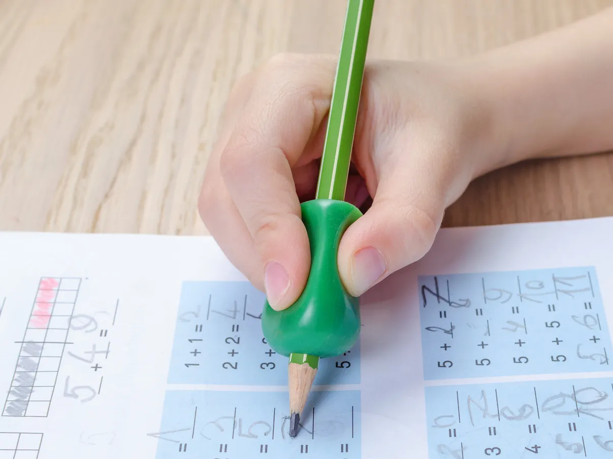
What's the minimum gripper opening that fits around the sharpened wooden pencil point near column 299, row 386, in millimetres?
That'd be about 6 mm.
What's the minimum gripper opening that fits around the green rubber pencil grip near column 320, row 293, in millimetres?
That'd be about 22 mm.
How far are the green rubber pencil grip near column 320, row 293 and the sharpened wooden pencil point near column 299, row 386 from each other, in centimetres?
Around 2.5 cm, point to point.
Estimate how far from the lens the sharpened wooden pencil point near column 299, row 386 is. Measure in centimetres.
The sharpened wooden pencil point near column 299, row 386 sits about 24.8 cm away.
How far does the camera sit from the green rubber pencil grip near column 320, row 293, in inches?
9.5 in or so.
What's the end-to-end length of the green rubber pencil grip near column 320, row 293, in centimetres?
About 3.8 cm, I think.
